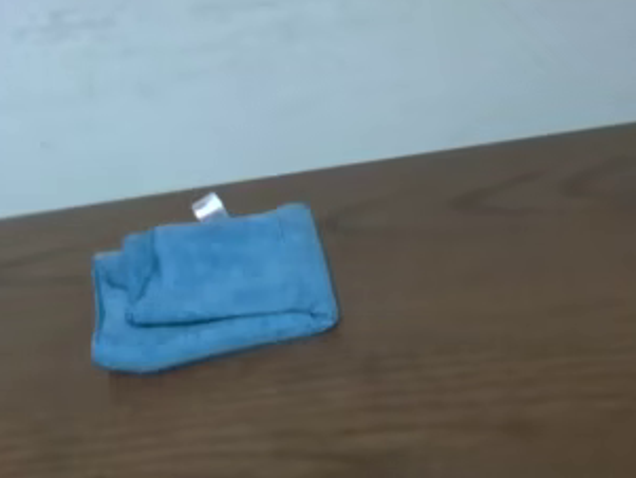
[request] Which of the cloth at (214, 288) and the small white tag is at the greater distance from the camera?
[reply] The small white tag.
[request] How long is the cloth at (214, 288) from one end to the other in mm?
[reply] Around 156 mm.
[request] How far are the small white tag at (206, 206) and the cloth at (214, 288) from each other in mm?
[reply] Around 100 mm.
